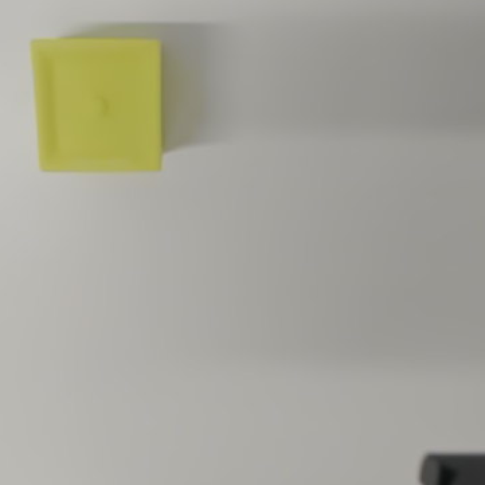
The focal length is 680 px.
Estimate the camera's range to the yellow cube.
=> 288 millimetres
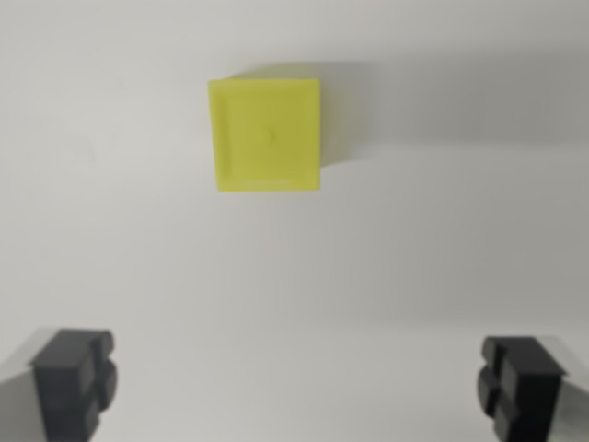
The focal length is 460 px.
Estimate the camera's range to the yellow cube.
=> 229 millimetres
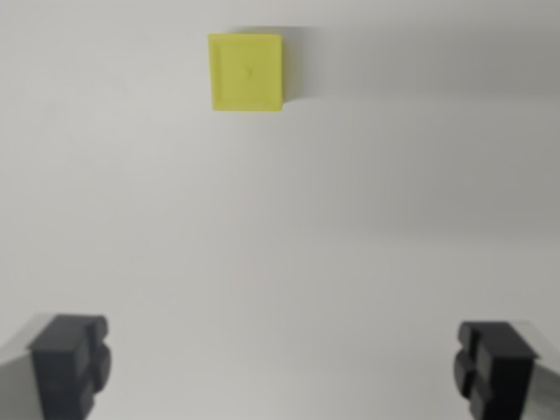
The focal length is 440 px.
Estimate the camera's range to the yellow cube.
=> 330 millimetres
